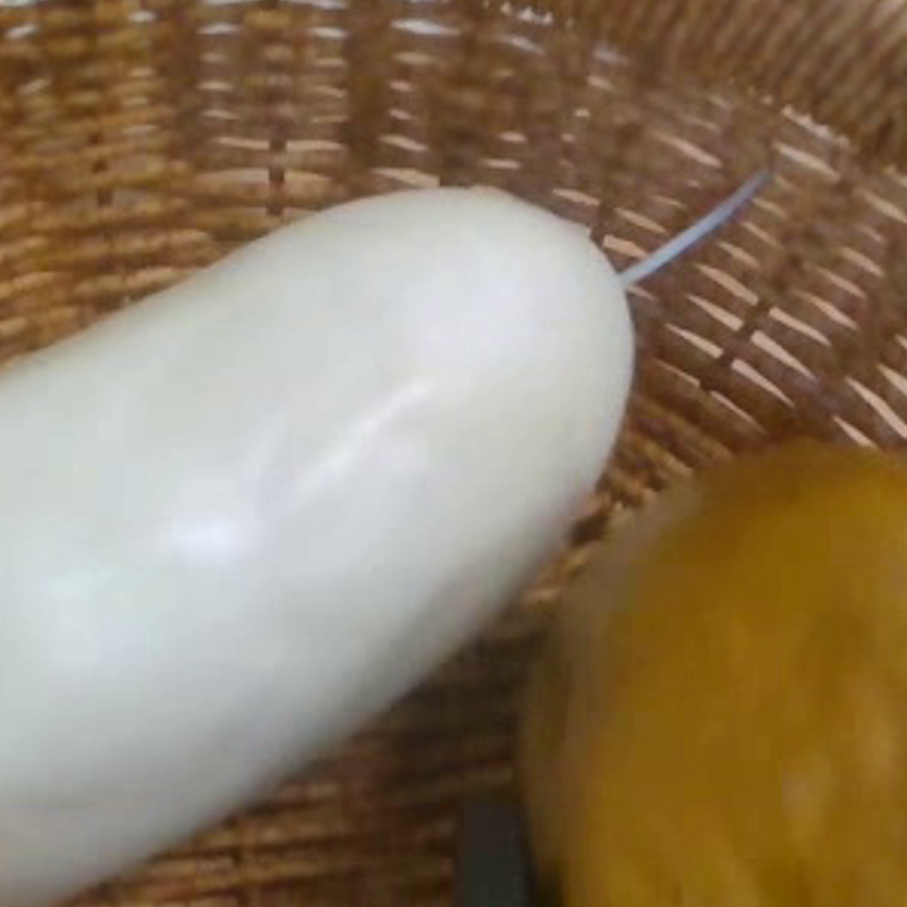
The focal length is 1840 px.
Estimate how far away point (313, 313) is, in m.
0.202
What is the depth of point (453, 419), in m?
0.203
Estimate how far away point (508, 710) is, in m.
0.246
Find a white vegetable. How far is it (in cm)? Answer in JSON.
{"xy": [44, 618], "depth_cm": 18.5}
